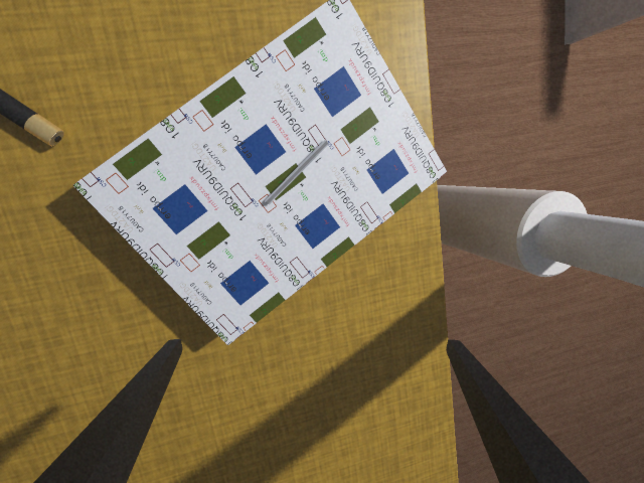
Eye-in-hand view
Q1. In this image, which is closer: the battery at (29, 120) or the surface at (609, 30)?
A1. The battery at (29, 120).

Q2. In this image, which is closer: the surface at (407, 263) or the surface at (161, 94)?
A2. The surface at (161, 94).

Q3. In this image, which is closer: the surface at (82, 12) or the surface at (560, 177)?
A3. The surface at (82, 12).

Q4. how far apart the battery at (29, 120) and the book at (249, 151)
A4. 14.8 centimetres.

